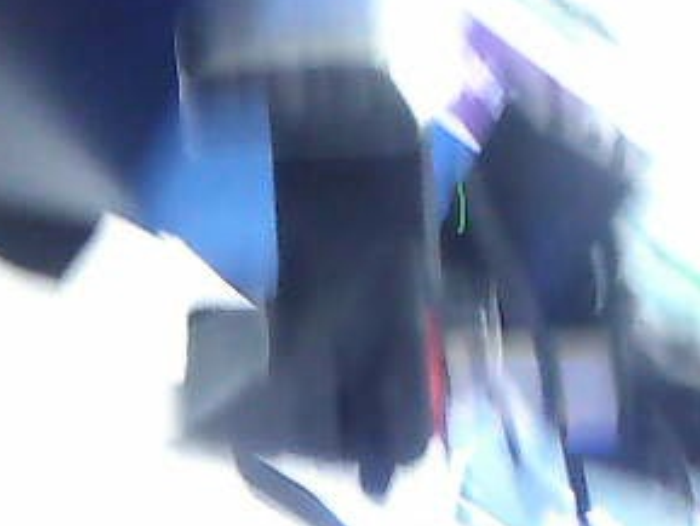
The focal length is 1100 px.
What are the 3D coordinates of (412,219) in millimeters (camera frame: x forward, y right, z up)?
(315, 18, 12)

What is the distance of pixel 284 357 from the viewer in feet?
0.911

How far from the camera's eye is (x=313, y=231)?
32.0 cm

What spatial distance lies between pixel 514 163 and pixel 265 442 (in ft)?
0.491

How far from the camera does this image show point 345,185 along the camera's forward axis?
12.56 inches

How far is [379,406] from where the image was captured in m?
0.295

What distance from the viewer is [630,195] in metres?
0.366

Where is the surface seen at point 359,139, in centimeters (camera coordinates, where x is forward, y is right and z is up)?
(31.5, 0.3, 3.5)

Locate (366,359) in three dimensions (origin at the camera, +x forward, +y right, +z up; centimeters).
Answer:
(29.5, 0.5, -2.6)

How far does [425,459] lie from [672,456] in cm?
15.1

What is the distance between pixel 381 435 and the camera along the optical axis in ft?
0.960

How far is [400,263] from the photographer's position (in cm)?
29.3

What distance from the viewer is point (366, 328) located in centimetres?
29.3

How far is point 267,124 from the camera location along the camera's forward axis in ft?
1.057
